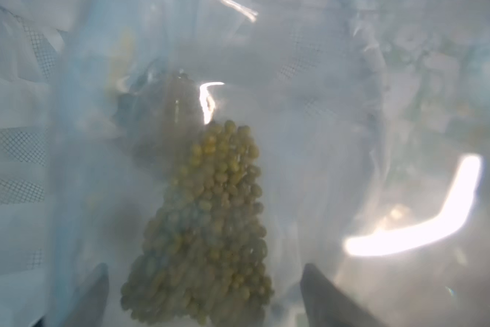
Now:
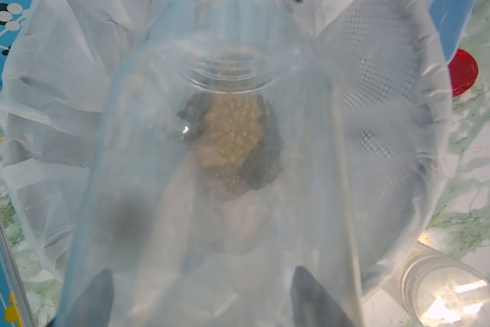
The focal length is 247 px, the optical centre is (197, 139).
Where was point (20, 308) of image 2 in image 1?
out of view
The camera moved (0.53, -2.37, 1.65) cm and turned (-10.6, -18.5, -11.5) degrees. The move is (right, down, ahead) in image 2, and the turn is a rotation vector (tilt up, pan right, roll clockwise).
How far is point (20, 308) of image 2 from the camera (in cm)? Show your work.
In image 1: out of view, so can't triangulate
Estimated depth ≈ 44.7 cm
